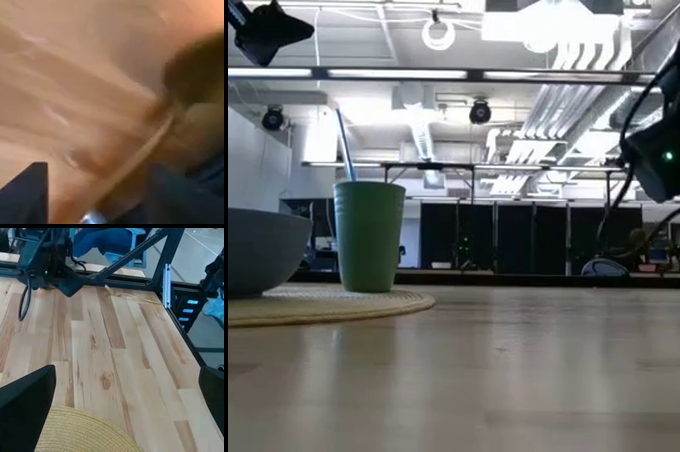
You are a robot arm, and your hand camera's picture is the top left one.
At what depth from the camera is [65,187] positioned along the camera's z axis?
160mm

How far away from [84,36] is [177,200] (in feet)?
0.160

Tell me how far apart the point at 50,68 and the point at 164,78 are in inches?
1.45

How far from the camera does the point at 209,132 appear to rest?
0.154m

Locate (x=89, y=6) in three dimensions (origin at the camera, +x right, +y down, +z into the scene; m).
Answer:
(-0.006, -0.026, 0.101)

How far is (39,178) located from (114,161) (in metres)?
0.066

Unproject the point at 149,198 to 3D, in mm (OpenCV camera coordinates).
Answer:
(9, 21, 101)

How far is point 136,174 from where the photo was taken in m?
0.165

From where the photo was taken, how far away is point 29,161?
14.2cm

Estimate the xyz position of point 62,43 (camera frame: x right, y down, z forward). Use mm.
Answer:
(-13, -18, 106)

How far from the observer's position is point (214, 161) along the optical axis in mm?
160

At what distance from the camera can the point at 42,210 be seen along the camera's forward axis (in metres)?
0.087

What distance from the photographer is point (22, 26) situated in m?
0.099

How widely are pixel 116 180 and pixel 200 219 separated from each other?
91 millimetres

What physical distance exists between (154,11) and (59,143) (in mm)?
56

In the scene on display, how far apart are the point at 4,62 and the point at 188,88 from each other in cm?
5.8

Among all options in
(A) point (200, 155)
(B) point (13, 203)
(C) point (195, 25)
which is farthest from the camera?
(A) point (200, 155)

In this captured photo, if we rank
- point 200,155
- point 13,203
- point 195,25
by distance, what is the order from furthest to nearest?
point 200,155
point 195,25
point 13,203

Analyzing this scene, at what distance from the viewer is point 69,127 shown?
13.3cm

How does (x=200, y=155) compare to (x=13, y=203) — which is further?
(x=200, y=155)

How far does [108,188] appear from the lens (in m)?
0.168
